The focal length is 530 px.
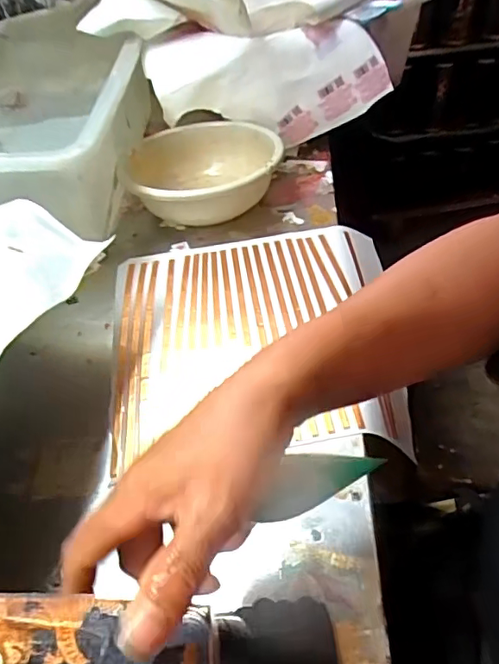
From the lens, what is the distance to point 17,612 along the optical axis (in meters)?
0.208

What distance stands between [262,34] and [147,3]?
0.525 feet

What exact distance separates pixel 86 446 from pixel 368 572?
9.23 inches

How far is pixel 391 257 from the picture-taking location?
152.6 cm

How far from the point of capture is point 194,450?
0.235 meters

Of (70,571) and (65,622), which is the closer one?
(65,622)

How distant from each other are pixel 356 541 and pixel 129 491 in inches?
6.82

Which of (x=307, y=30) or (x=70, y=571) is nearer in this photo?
(x=70, y=571)

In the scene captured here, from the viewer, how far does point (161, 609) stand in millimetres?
188

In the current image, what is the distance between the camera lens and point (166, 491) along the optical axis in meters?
0.228

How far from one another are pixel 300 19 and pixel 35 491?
0.595 m

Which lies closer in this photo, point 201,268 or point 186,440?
point 186,440

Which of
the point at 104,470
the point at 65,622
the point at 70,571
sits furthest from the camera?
the point at 104,470

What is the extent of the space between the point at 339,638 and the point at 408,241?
1424 millimetres

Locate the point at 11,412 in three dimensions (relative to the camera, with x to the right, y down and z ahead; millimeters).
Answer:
(-210, 71, 466)

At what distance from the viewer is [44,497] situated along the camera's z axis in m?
0.404

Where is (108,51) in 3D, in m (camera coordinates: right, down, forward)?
(-0.192, -0.382, 0.717)

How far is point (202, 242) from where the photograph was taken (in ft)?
1.976

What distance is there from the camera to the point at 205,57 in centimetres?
65.0

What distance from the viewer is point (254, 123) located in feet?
2.218

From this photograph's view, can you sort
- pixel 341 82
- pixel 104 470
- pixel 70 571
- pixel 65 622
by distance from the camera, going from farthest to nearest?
pixel 341 82 → pixel 104 470 → pixel 70 571 → pixel 65 622

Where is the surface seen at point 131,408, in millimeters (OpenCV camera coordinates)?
(-100, 65, 450)

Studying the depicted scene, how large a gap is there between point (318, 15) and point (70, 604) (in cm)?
66.0
